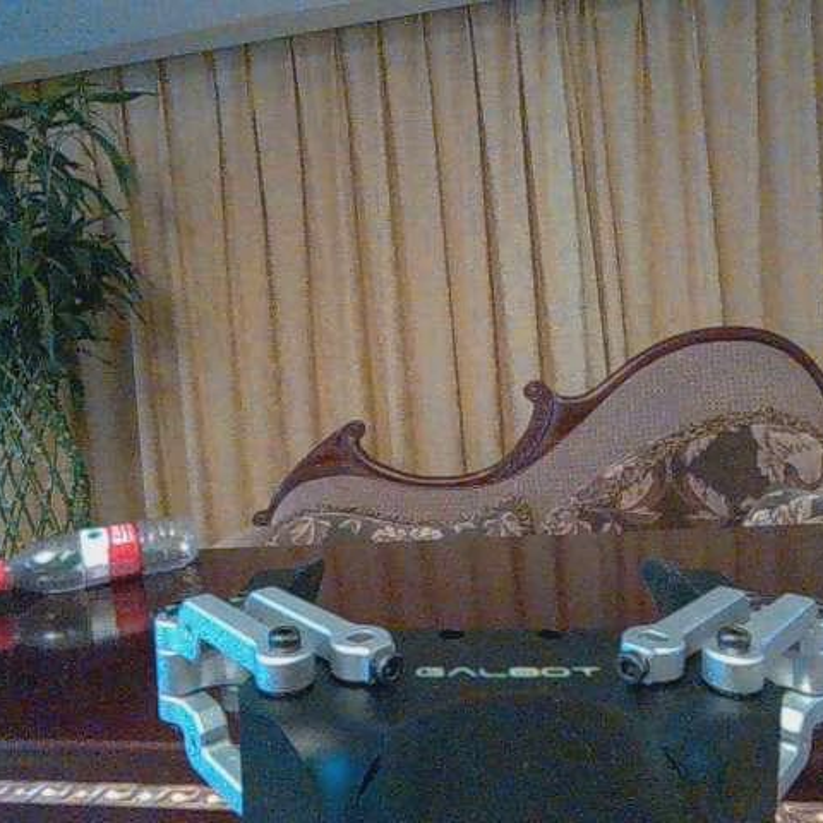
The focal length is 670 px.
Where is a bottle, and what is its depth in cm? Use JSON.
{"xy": [84, 558], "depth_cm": 70.6}
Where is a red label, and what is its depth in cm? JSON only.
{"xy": [126, 561], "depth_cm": 72.6}
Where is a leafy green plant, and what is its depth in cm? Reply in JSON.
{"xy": [19, 264], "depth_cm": 197.3}
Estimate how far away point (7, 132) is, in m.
2.092
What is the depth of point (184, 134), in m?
2.632
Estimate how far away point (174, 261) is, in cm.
266.8
